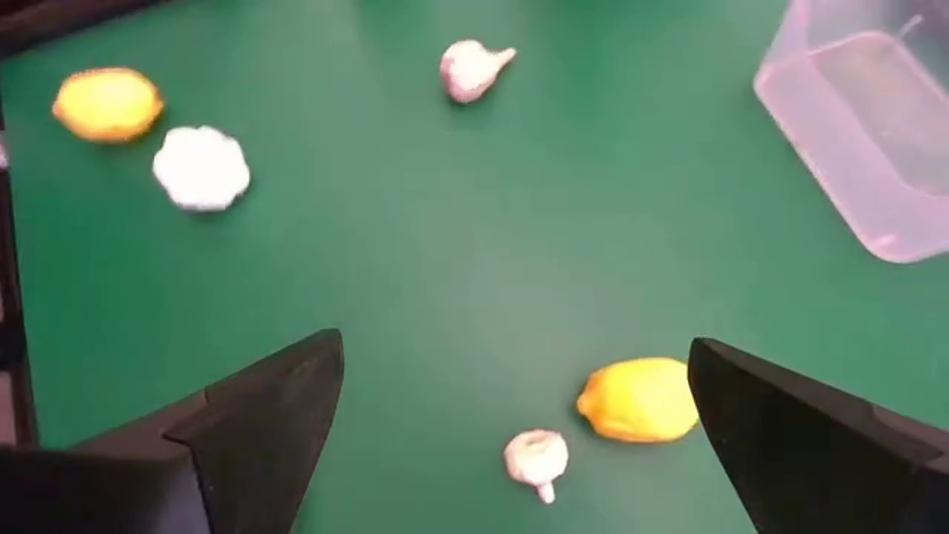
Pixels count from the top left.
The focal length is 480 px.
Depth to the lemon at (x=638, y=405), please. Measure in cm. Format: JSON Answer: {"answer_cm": 25.9}
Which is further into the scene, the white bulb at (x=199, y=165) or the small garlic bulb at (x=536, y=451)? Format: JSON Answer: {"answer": "white bulb"}
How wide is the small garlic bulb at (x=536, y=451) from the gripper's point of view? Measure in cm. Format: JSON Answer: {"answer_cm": 3.5}
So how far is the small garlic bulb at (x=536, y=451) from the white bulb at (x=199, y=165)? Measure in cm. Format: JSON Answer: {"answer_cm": 29.2}
